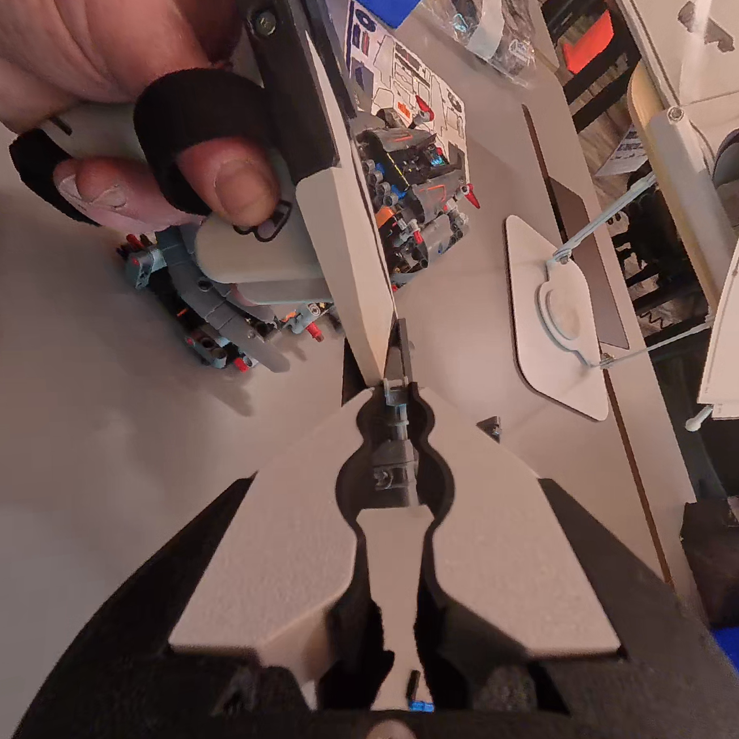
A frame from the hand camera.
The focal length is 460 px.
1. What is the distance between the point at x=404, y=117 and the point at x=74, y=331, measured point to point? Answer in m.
approximately 0.382m
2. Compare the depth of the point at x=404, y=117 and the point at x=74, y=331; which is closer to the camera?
the point at x=74, y=331
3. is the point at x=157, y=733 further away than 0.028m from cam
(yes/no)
yes
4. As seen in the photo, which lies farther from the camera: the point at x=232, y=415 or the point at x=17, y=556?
the point at x=232, y=415
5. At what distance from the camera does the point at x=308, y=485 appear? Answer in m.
approximately 0.091m
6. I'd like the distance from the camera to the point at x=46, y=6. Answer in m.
approximately 0.146m
